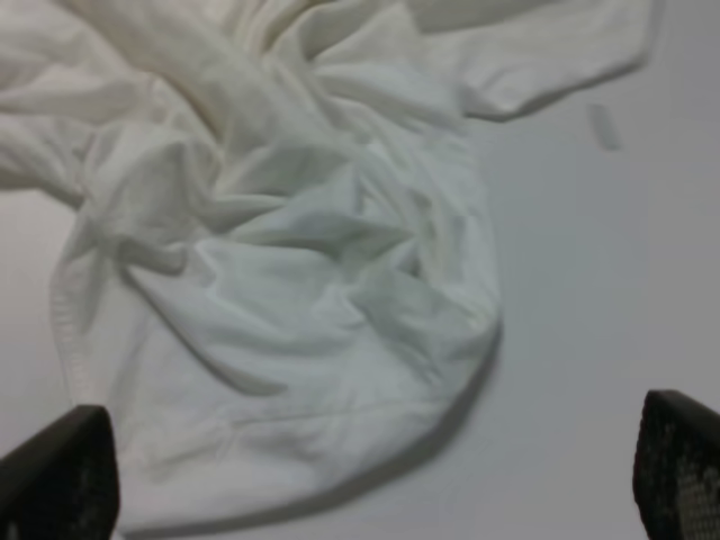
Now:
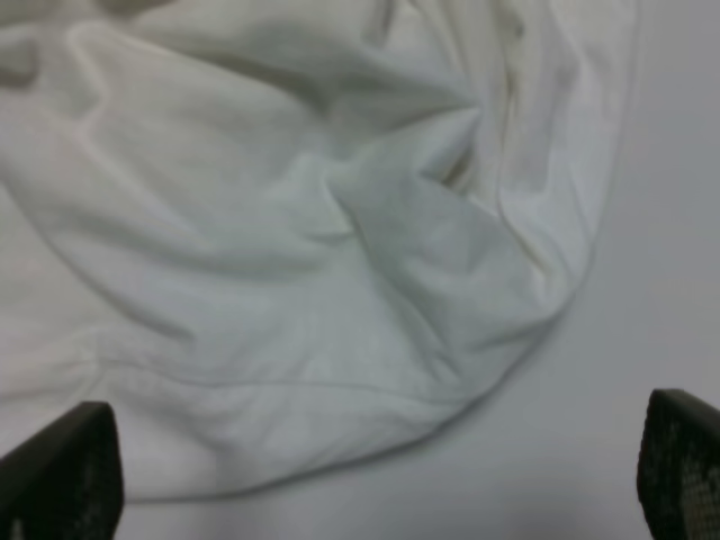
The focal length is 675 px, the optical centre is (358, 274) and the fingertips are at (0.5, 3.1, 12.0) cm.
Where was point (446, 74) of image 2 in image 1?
[396, 224]
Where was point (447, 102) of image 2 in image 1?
[399, 236]
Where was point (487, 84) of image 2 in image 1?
[418, 228]
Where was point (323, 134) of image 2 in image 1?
[339, 270]
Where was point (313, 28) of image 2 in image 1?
[326, 215]
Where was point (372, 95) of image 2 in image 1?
[361, 242]
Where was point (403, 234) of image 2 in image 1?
[393, 302]
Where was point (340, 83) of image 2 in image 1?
[344, 240]
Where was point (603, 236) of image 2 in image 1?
[501, 295]
